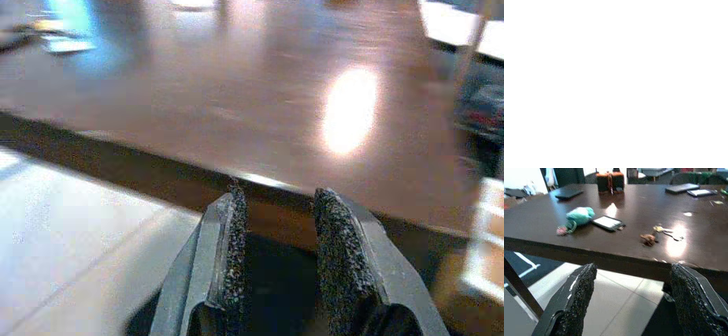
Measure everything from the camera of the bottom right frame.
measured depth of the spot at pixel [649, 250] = 12.6 in
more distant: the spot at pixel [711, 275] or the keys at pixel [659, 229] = the keys at pixel [659, 229]
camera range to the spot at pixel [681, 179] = 40.2 in
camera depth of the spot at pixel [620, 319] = 36.8 in
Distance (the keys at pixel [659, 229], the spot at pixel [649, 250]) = 4.1 in
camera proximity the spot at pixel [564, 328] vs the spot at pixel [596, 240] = the spot at pixel [564, 328]
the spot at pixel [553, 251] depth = 15.2 in
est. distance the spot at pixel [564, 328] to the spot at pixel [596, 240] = 12.7 in
